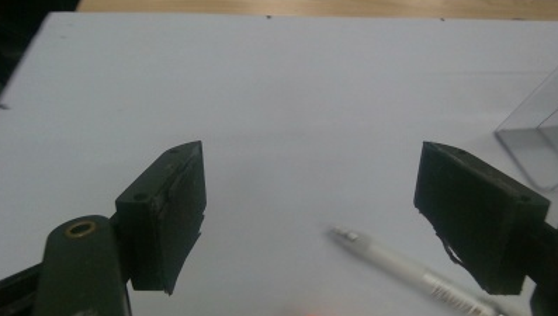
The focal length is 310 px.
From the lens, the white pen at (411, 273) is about 16.8 centimetres away.
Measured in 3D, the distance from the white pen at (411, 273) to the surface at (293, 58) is 19.4 centimetres.
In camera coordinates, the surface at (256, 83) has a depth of 24.6 centimetres.
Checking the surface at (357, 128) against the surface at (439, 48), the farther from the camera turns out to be the surface at (439, 48).
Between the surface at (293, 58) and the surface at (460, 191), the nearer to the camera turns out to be the surface at (460, 191).
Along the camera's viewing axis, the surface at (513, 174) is 21.8 centimetres out.
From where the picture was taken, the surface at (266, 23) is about 29.9 centimetres away.
